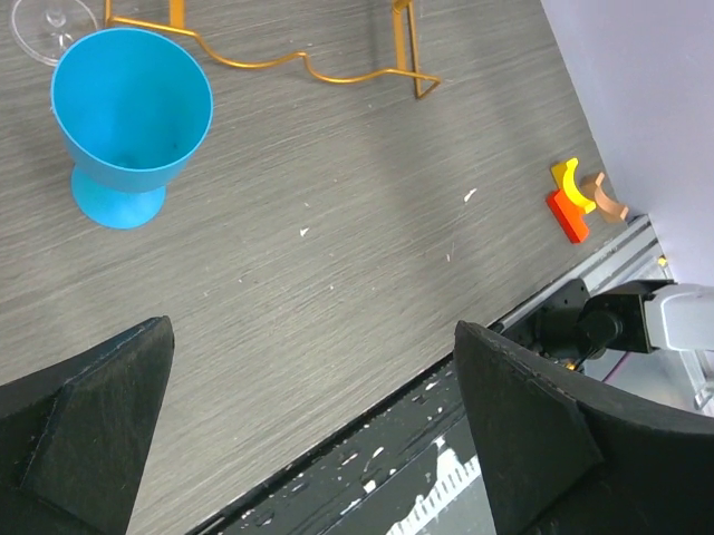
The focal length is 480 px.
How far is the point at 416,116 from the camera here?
57.6 cm

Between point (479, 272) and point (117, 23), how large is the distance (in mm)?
461

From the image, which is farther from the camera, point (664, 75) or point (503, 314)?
point (664, 75)

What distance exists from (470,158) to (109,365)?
0.57 m

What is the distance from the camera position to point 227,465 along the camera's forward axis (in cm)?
41.2

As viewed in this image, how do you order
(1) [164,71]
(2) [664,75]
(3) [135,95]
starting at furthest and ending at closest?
(2) [664,75], (3) [135,95], (1) [164,71]

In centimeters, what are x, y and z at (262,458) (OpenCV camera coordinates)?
(-8.6, 17.3, 42.9)

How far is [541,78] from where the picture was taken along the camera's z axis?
0.71m

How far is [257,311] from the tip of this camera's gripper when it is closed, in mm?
307

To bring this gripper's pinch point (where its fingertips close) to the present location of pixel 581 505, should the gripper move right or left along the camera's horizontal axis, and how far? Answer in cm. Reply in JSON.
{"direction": "right", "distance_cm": 5.1}

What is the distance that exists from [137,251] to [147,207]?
39 mm

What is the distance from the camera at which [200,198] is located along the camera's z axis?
42.9 cm

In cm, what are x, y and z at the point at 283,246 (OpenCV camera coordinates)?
(-7.2, -2.0, 46.6)

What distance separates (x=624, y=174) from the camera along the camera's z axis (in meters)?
0.77

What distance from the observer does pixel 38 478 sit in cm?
7.5

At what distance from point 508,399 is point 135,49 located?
0.28 m

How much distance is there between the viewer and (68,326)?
0.36 metres

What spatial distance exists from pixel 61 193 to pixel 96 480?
0.35 meters

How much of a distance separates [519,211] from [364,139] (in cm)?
24.3

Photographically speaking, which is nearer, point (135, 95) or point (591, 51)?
point (135, 95)

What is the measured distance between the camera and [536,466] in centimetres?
9.7

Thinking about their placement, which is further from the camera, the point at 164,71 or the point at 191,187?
the point at 191,187

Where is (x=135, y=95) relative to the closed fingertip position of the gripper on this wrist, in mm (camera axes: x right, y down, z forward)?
(-133, -134, 162)

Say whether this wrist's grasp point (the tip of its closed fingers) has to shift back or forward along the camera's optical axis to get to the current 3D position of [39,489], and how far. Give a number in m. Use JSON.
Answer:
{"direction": "back", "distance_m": 0.074}

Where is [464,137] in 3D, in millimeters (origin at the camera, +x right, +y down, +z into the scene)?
(133, -162, 612)

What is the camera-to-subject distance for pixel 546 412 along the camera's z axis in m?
0.09

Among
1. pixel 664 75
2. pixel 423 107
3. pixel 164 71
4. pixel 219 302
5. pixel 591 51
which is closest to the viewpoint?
pixel 164 71
